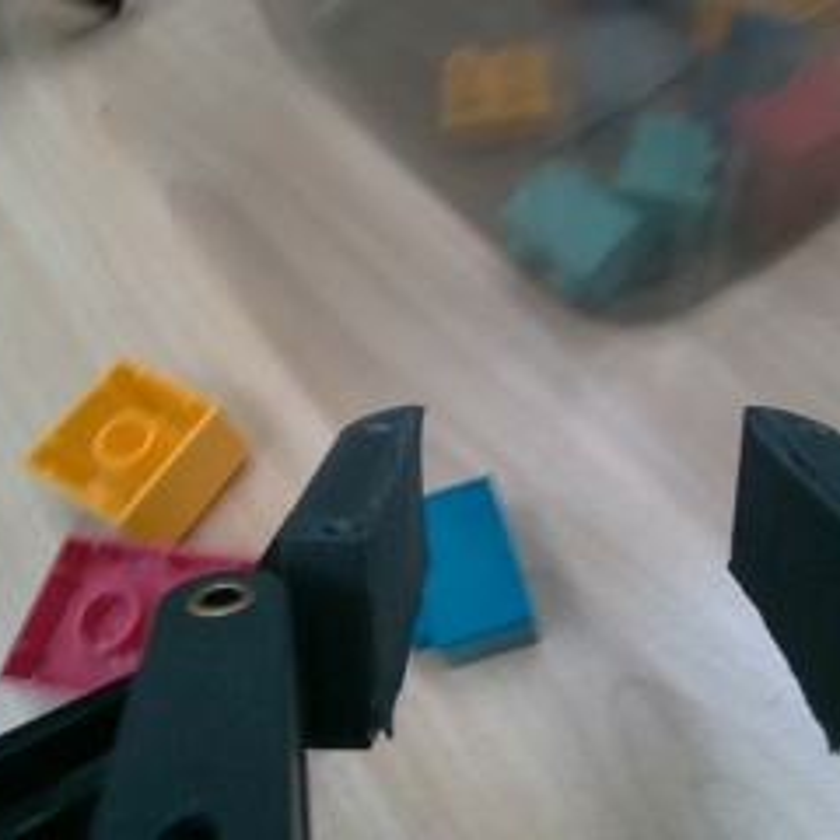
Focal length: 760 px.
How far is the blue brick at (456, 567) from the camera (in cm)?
14.9
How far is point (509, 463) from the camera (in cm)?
17.4
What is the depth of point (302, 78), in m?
0.262
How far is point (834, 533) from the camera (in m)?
0.075
